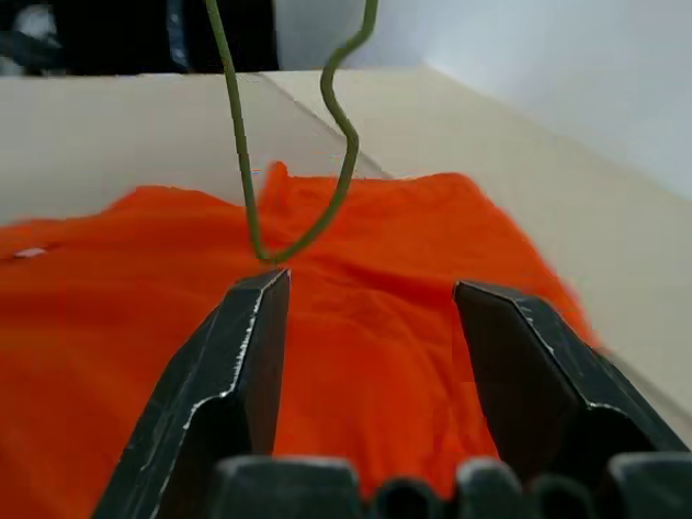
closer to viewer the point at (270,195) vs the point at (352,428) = the point at (352,428)
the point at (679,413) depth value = 29 cm
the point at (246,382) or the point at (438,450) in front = the point at (246,382)
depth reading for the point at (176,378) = 6 cm
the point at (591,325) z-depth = 34 cm
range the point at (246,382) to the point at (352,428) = 17 cm
